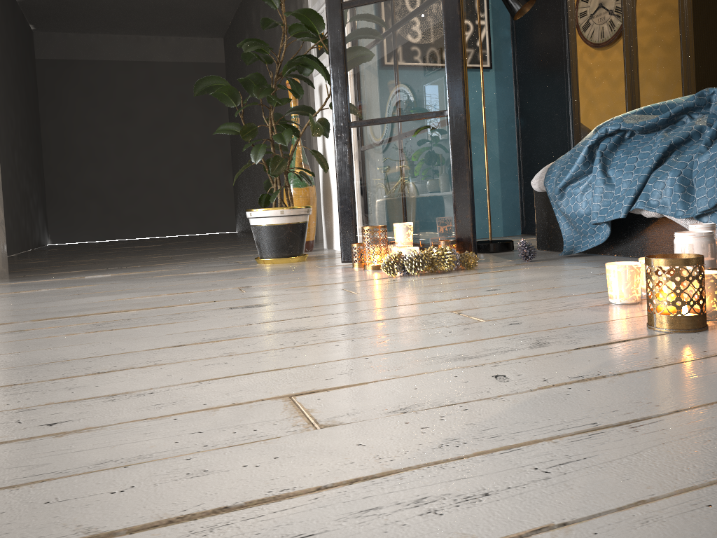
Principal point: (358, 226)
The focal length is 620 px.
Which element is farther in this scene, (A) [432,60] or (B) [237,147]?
(B) [237,147]

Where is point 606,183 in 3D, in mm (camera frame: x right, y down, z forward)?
(971, -170, 2431)

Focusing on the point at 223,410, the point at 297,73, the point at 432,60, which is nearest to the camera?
the point at 223,410

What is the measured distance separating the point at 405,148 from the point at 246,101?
3.62 feet

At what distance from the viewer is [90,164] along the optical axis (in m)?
8.96

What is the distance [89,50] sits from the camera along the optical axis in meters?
8.94

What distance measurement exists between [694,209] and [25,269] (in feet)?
12.5

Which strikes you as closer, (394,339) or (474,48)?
(394,339)

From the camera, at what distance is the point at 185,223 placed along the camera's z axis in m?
9.42

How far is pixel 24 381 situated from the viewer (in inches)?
43.1

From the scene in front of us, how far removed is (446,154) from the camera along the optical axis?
2724 mm

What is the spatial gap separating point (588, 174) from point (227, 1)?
21.4 feet

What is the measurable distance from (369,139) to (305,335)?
1.66m

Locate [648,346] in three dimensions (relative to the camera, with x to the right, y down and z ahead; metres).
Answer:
(0.51, 0.21, 1.08)

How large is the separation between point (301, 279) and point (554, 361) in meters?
1.55

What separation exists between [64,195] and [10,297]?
704cm

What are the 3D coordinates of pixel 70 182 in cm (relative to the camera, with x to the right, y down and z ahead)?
(-413, -63, 887)

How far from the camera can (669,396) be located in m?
0.82

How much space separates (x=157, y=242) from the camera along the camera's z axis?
7.45 m

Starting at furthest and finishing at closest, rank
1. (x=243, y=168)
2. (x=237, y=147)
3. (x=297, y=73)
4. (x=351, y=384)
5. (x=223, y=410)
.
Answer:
(x=237, y=147) > (x=297, y=73) > (x=243, y=168) > (x=351, y=384) > (x=223, y=410)

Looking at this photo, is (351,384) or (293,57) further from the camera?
(293,57)

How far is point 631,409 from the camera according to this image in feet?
2.55

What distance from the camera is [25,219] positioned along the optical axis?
7.01 meters
